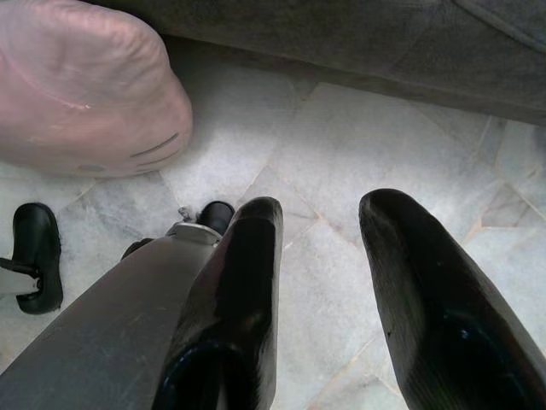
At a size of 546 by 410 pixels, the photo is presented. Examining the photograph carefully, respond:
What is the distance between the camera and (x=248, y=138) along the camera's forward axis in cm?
62.9

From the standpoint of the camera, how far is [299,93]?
0.632m

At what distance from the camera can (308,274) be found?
2.120 feet

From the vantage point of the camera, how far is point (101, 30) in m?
0.291

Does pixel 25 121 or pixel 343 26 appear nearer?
pixel 343 26

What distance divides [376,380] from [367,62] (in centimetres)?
59.3

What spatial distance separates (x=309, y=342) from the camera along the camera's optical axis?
25.61 inches

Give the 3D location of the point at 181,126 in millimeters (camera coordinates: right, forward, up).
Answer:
(-123, 469, 99)

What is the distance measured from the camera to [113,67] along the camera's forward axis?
0.307m

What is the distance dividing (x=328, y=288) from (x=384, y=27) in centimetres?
48.1

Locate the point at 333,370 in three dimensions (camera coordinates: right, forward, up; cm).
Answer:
(12.0, 65.5, -32.7)

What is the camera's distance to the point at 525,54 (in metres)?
0.288

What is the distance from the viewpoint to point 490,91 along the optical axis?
0.357 meters

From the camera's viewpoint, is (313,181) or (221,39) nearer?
(221,39)

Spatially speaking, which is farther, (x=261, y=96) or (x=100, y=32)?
(x=261, y=96)

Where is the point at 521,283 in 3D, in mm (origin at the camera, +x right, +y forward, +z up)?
(495, 673, -165)

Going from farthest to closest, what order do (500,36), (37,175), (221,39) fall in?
(37,175) > (221,39) > (500,36)

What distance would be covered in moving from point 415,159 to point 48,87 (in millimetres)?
599

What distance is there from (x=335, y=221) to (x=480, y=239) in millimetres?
291

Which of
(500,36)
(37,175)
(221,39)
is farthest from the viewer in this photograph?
(37,175)

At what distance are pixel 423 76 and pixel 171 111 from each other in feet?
0.955

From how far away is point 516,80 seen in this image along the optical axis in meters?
0.325

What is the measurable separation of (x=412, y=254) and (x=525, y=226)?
30.32 inches
